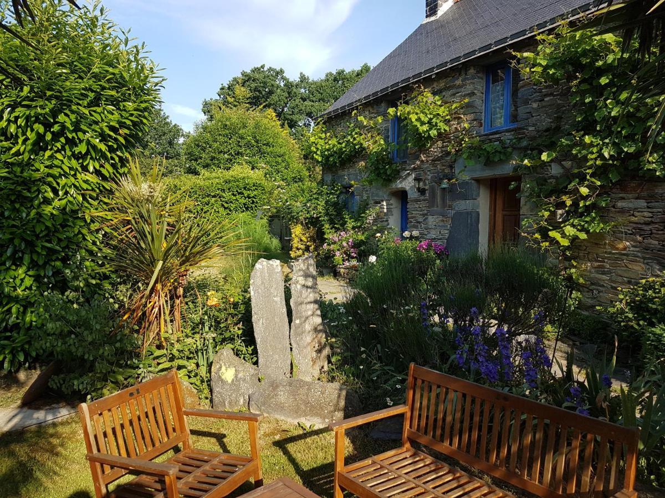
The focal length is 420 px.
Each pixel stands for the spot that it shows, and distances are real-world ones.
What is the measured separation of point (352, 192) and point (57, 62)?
301 inches

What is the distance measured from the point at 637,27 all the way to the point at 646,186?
3.36m

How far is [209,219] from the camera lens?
13.8ft

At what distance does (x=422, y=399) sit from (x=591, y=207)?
14.4 ft

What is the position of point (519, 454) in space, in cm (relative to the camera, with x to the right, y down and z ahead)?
(108, 118, 244)

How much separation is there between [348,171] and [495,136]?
4614 mm

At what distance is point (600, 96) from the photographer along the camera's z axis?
528 cm

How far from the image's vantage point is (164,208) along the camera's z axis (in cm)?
399

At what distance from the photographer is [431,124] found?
25.5 ft

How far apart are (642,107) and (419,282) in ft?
10.4

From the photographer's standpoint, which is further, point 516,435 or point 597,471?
point 516,435

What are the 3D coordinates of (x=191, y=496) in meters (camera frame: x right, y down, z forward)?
(-0.68, 1.20, 2.06)

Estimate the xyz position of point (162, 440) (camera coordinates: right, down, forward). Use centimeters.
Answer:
(-100, 113, 250)

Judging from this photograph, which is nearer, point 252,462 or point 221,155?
point 252,462

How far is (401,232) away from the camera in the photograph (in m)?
9.66

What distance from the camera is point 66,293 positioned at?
3943mm

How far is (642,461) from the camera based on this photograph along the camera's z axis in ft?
7.72

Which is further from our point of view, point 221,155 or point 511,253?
point 221,155

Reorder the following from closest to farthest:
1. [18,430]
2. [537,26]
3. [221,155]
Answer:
[18,430], [537,26], [221,155]

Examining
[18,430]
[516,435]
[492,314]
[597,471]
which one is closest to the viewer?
[597,471]

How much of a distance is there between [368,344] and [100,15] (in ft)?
14.7

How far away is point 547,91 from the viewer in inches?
240

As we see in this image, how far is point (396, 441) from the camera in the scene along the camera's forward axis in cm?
315
